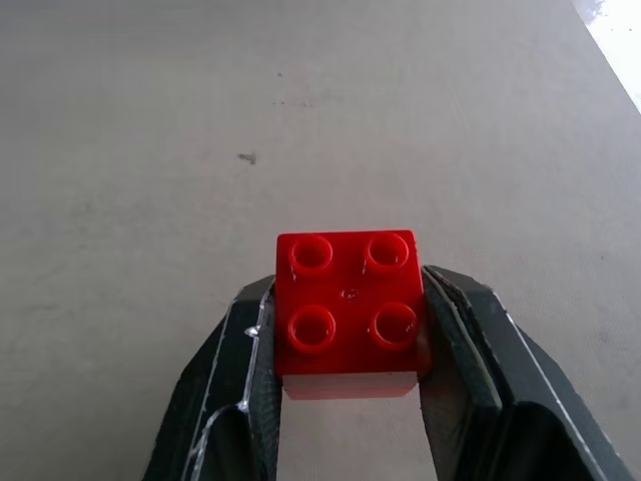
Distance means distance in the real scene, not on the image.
How far are the spot at column 41, row 316 and the spot at column 608, row 139 from each other? Roughly is fine.

23 centimetres

Depth-wise, which is further back, the spot at column 414, row 70 or the spot at column 71, row 343?

the spot at column 414, row 70

Say which is more distant from the camera: the spot at column 608, row 139 or the spot at column 41, row 316.

the spot at column 608, row 139

Looking at this photo, is the spot at column 197, row 278 or the spot at column 517, row 75 farther from where the picture was taken?

the spot at column 517, row 75

Are the camera and the spot at column 627, row 242 less than 7 centimetres apart? Write 1 for yes and 0 for no.

0

In three-dimensional space, how far apart are the spot at column 71, row 343 and the spot at column 197, row 278? Roughly is fine.

5 centimetres

Q: distance between the spot at column 414, row 70 and the spot at column 517, row 75? Roughly is fine.

5 centimetres

